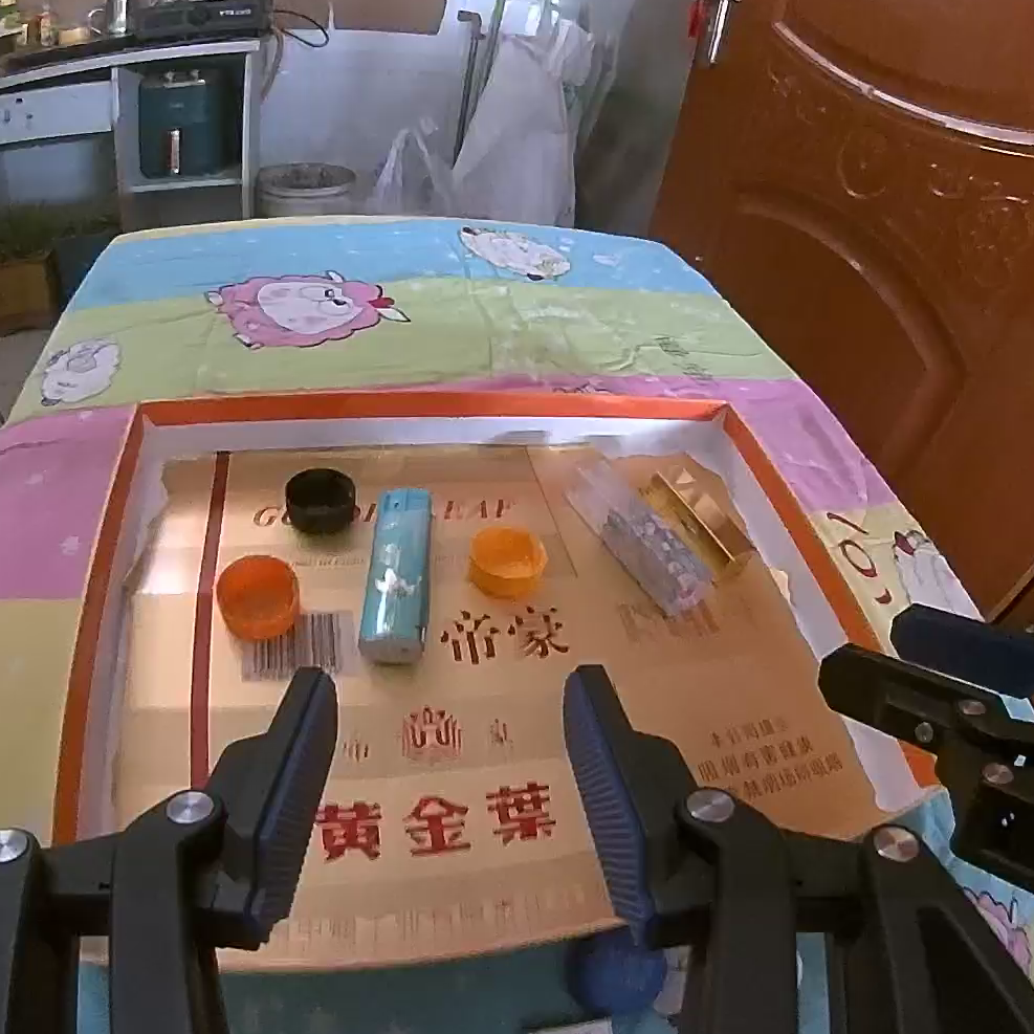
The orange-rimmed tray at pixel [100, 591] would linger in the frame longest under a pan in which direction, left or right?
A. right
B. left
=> B. left
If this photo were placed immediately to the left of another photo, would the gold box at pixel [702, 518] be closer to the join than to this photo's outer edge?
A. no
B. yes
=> B. yes
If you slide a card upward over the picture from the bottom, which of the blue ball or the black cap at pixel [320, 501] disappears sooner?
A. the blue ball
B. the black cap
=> A. the blue ball
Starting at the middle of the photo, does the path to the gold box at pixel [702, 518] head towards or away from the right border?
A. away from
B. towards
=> B. towards
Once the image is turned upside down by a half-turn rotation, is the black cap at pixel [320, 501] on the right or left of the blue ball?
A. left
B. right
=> B. right
